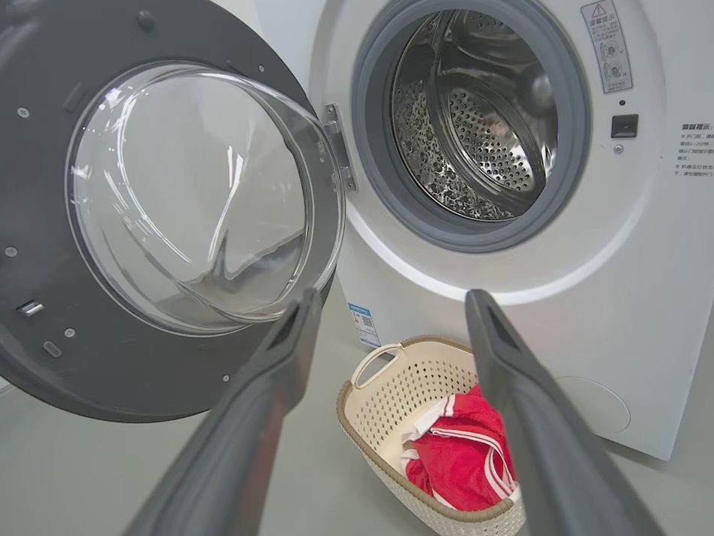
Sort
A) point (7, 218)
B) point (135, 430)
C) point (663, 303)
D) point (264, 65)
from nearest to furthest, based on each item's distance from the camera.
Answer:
1. point (7, 218)
2. point (663, 303)
3. point (264, 65)
4. point (135, 430)

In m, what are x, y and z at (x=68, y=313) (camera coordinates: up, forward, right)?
(-0.037, 0.306, -0.235)

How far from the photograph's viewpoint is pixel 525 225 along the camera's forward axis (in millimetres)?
453

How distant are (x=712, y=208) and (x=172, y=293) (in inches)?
19.86

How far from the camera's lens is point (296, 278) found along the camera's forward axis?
487mm

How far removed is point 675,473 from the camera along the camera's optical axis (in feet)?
1.488

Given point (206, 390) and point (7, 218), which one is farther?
point (206, 390)

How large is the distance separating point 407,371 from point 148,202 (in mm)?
467

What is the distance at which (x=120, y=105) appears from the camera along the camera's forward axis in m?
0.337

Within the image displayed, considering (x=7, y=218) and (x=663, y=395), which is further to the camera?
(x=663, y=395)

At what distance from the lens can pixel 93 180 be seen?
12.70 inches

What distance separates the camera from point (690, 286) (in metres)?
0.344

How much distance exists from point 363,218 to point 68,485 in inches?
31.39

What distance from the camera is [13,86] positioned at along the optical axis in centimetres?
28.0

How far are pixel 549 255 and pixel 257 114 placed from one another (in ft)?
1.270

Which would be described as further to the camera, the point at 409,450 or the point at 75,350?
the point at 409,450

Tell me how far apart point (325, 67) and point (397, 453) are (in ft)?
1.970

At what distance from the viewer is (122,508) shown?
25.47 inches

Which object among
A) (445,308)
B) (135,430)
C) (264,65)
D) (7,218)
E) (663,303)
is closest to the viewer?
(7,218)

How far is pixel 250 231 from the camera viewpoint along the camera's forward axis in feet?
1.437

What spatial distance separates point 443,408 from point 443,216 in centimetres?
29.2

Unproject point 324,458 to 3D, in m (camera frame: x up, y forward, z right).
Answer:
(-0.341, 0.643, -0.061)

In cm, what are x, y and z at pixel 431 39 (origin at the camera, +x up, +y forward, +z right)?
(27.2, 45.4, 8.8)
